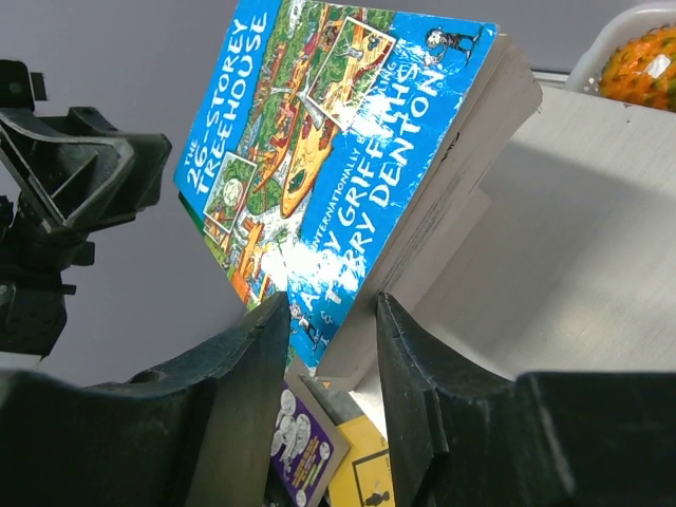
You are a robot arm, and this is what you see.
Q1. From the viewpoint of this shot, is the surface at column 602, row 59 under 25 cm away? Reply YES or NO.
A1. NO

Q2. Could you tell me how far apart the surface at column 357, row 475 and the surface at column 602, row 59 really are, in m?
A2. It comes to 0.616 m.

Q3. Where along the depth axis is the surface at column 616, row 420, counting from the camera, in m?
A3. The surface at column 616, row 420 sits about 0.031 m away.

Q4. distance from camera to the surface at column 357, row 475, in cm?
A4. Estimated at 58.7 cm.

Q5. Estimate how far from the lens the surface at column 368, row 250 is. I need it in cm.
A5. Close to 14.0 cm.

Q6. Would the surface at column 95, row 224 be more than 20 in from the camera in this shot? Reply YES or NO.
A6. NO

